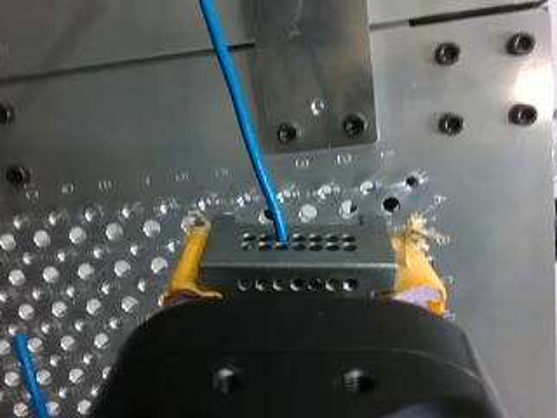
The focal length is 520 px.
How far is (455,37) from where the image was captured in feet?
0.756

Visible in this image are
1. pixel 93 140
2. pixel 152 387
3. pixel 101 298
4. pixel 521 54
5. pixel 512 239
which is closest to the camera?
pixel 152 387

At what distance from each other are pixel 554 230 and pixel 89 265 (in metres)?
0.235

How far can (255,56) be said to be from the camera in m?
0.244

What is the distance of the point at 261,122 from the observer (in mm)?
250

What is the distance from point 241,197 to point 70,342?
0.131 metres

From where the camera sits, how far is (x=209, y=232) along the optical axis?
5.14 inches

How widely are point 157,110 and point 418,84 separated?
0.125m

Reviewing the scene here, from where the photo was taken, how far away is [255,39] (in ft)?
0.784

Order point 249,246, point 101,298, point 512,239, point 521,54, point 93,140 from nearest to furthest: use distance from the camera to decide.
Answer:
point 249,246 < point 521,54 < point 512,239 < point 93,140 < point 101,298

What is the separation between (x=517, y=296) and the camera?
0.824ft

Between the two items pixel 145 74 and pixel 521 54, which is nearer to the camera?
pixel 521 54

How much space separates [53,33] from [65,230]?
98mm

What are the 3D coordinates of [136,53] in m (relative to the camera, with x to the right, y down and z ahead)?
(-0.067, -0.074, 0.252)

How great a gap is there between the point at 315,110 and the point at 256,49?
0.039 metres

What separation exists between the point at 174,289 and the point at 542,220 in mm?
191

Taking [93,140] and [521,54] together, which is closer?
[521,54]

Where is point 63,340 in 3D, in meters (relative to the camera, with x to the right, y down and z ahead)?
(-0.120, 0.074, 0.296)

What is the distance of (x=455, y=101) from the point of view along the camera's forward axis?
23.6 cm

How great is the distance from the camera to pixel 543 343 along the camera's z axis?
0.835 ft

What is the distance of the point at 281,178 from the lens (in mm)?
256

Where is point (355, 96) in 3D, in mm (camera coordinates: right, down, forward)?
(35, -51, 236)
